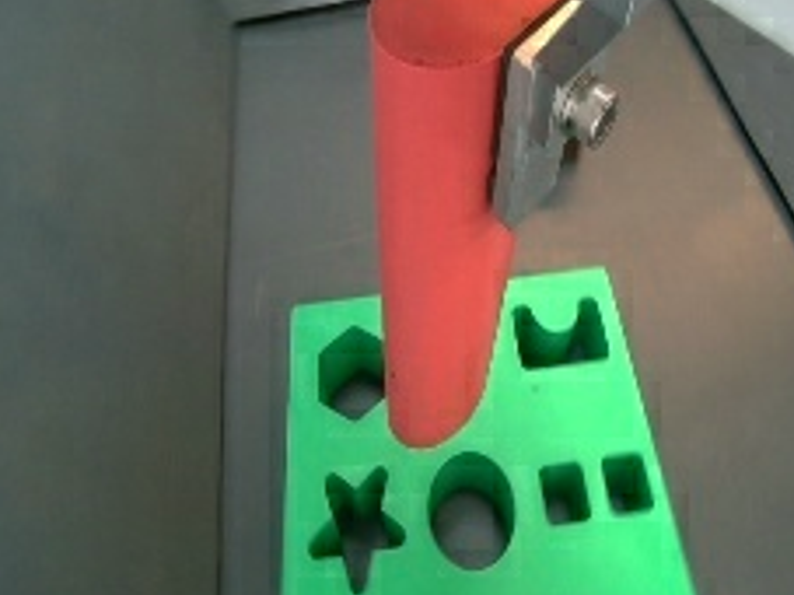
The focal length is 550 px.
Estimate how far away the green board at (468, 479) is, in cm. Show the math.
True size ≈ 22.7 cm
Edge pixels: (288, 479), (659, 479)
Size in the image = 659 - 288 = 371 px
Distance = focal length * true size / size in the image = 550 * 22.7 / 371 = 33.7 cm
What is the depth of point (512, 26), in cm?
12.4
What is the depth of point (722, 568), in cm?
35.6
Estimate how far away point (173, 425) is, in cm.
37.0
